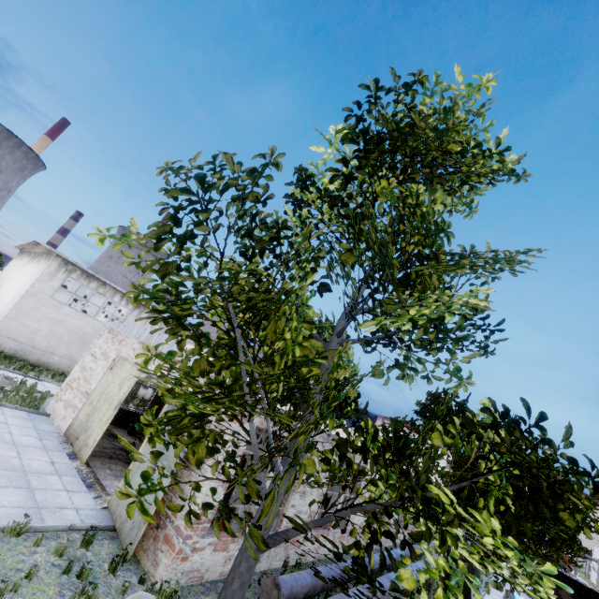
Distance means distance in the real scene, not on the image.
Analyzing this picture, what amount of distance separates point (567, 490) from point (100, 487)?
43.1ft

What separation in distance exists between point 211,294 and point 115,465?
44.1ft

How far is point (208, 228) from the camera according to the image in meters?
2.30

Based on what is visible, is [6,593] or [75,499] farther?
[75,499]

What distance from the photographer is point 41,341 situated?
22562 mm

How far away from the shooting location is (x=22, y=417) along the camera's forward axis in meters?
13.2

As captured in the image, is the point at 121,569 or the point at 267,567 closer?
the point at 121,569

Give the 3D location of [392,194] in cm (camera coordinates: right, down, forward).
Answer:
(133, -150, 427)

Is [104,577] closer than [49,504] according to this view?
Yes

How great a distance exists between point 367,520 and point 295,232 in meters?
4.83

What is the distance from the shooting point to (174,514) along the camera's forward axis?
8.24 meters

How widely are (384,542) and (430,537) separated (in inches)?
897

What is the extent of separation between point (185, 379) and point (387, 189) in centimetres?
358

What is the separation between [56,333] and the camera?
23.2m

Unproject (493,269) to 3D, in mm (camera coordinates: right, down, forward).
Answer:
(2339, -366, 3607)

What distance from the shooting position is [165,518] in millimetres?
8320

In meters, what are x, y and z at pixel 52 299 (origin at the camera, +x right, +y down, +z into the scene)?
(-18.75, 0.04, 22.77)

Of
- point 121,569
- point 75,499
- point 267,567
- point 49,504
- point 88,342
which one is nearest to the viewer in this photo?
point 121,569

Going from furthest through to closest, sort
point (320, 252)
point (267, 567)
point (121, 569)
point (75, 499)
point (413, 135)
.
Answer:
point (267, 567)
point (75, 499)
point (121, 569)
point (413, 135)
point (320, 252)

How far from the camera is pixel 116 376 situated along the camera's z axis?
1348cm

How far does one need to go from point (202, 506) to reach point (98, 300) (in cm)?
4444

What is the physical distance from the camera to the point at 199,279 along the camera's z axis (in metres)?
1.99

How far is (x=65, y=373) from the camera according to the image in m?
23.4
